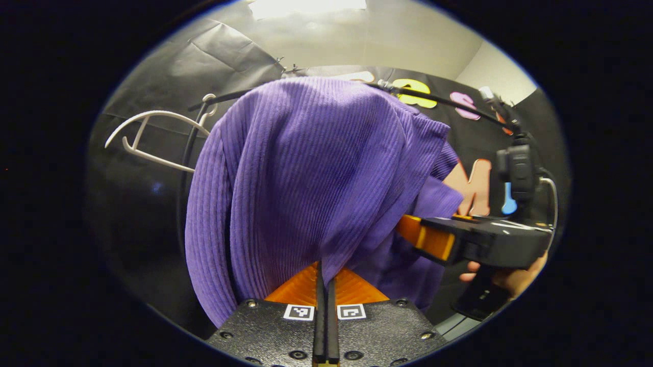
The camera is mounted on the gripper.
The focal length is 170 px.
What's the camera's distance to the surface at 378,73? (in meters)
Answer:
0.640 meters.
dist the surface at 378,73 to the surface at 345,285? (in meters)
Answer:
Estimated: 0.976 meters.
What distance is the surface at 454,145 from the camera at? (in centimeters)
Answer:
Estimated at 50.6 centimeters.
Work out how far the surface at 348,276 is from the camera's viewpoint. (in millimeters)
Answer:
I'd say 107 millimeters.
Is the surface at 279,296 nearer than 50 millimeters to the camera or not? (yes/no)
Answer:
no
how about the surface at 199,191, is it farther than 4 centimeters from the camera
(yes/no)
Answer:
yes
